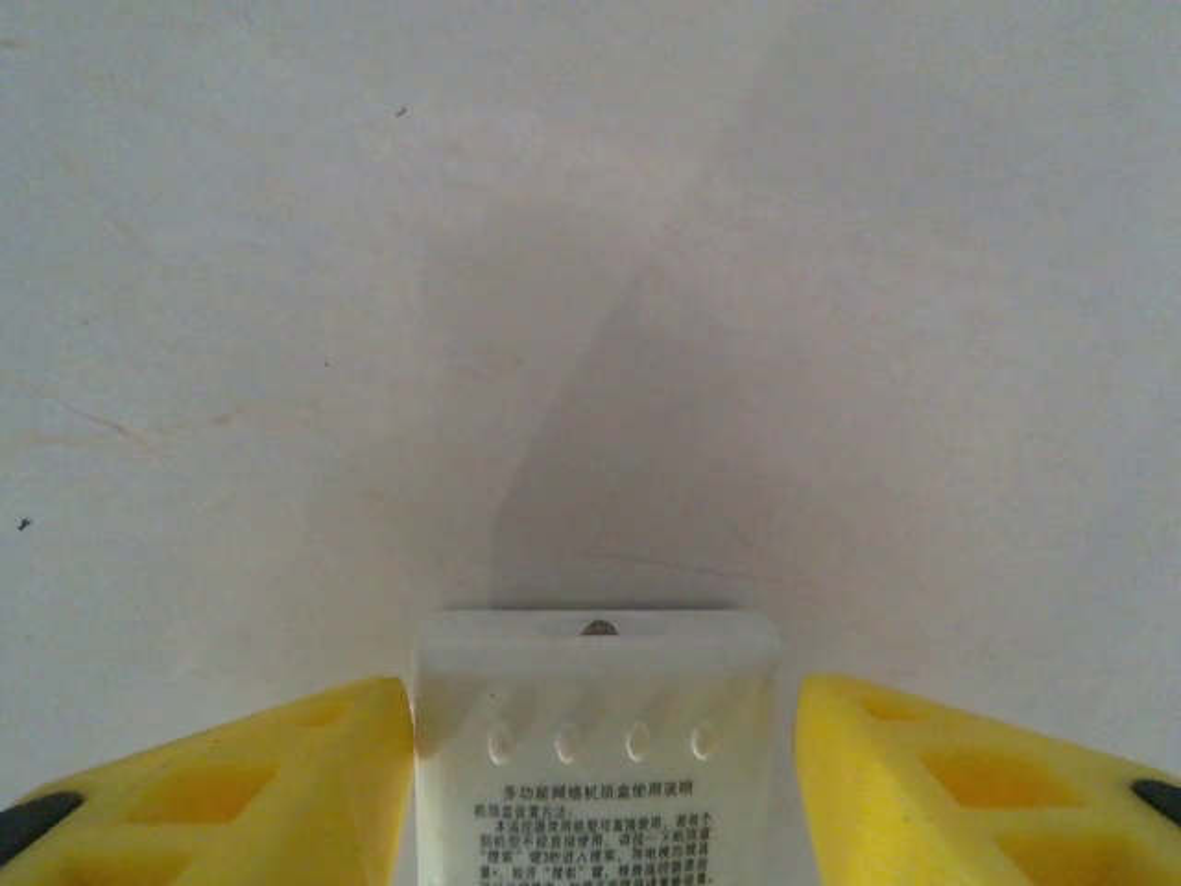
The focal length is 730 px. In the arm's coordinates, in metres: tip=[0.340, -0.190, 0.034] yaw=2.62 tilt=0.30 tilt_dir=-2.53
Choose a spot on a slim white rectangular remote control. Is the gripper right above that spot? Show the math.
Slim white rectangular remote control: at (593, 746)
Going straight down, the gripper lands at: (603, 712)
Gap right in the picture ≈ -0.001 m
Gap up in the picture ≈ -0.004 m
Picture right, in the arm's axes = (cos(yaw), sin(yaw)) = (cos(2.62), sin(2.62)) = (-0.867, 0.498)
Picture up, in the arm's axes = (-sin(yaw), cos(yaw)) = (-0.498, -0.867)
Move = gap right × picture right + gap up × picture up = -0.001 × (-0.867, 0.498) + (-0.004) × (-0.498, -0.867) = (0.003, 0.003) m
Goal = tip + move = (0.340, -0.190) + (0.003, 0.003) = (0.343, -0.187) m
Length of the move = √(0.003² + 0.003²) = 0.004 m
Lined up (within 0.02 m)? 0.004 < 0.02, so yes
